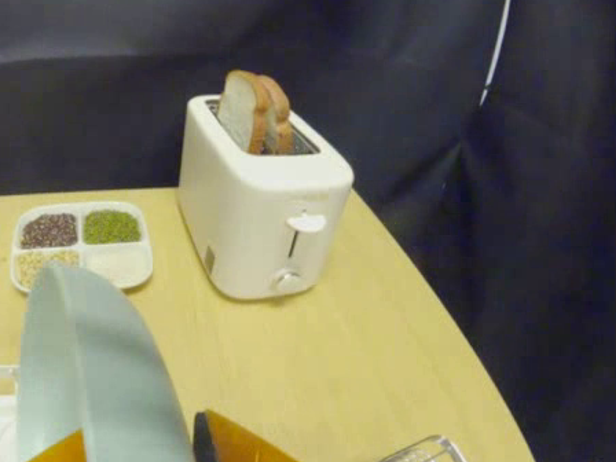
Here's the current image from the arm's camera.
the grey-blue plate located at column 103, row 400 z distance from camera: 86 millimetres
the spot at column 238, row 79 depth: 445 millimetres
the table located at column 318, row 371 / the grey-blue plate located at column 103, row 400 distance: 362 millimetres
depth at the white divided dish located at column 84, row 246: 460 millimetres
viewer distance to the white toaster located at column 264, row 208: 399 millimetres
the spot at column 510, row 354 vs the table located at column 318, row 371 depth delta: 362 millimetres
